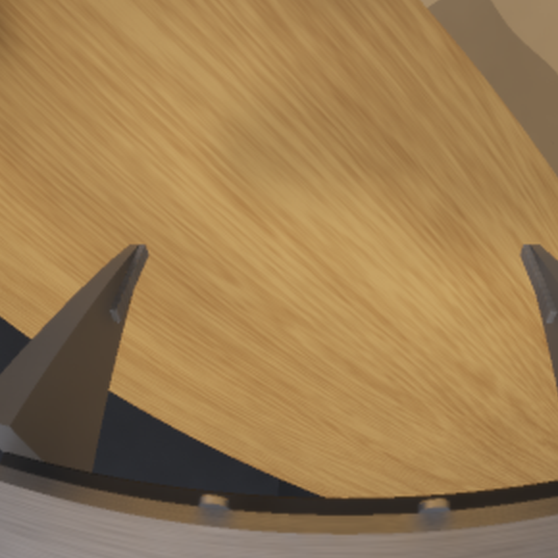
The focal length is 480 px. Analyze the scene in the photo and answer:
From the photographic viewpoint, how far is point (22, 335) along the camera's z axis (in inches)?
73.03

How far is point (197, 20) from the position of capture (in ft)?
0.455

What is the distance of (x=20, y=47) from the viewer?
149mm

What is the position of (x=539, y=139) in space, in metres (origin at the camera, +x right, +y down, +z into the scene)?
(0.096, -0.050, 0.152)

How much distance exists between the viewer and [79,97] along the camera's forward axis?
0.163 m

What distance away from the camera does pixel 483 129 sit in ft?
0.505

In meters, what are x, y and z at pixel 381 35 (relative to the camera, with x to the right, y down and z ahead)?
(0.032, -0.077, 0.136)

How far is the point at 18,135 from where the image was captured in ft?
0.582

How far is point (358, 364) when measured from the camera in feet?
0.843

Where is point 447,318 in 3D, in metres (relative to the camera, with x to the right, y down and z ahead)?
(0.082, 0.021, 0.225)

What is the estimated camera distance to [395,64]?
0.142 metres

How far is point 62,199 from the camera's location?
19.9 cm
